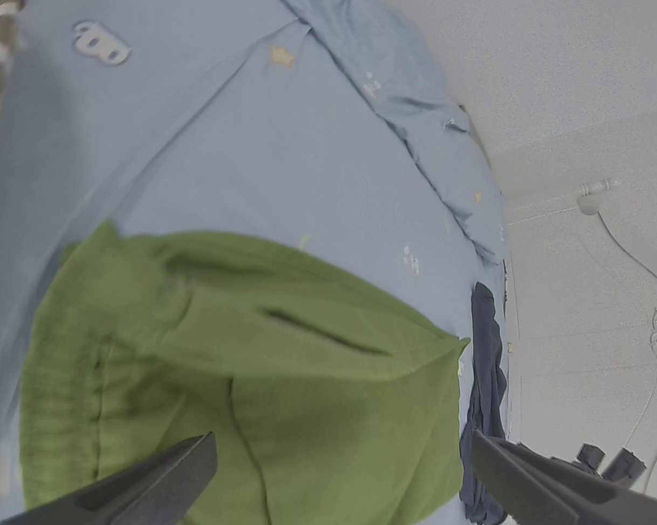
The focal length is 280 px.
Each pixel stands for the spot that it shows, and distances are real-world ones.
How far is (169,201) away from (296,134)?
153 mm

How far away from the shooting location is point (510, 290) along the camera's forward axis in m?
0.979

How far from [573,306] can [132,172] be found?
3.850 ft

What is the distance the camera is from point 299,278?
0.203 m

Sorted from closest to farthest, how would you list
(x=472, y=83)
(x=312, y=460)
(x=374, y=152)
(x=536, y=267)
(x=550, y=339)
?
(x=312, y=460)
(x=374, y=152)
(x=550, y=339)
(x=536, y=267)
(x=472, y=83)

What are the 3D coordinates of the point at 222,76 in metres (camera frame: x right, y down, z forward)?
(-0.091, -0.160, 0.213)

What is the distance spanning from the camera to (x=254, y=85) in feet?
0.788

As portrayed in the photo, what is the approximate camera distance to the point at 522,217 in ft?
3.583

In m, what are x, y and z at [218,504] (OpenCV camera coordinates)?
(-0.059, 0.120, 0.106)

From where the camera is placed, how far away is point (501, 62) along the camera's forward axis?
106.8 cm

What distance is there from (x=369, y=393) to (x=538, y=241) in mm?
1153

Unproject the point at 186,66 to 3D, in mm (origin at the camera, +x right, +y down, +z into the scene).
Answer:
(-112, -159, 190)

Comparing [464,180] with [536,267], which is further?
[536,267]

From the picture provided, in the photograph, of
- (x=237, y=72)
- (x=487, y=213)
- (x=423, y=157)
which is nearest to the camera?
(x=237, y=72)

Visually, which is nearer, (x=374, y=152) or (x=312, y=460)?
(x=312, y=460)

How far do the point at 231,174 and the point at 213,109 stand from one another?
57mm

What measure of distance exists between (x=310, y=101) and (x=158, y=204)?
219 millimetres

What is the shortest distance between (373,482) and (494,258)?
736 mm

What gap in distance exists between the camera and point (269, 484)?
0.421 ft

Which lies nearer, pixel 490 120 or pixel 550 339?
pixel 550 339

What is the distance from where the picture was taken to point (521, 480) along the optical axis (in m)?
0.054

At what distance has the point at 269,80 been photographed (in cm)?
25.7

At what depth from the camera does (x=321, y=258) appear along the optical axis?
25.4cm
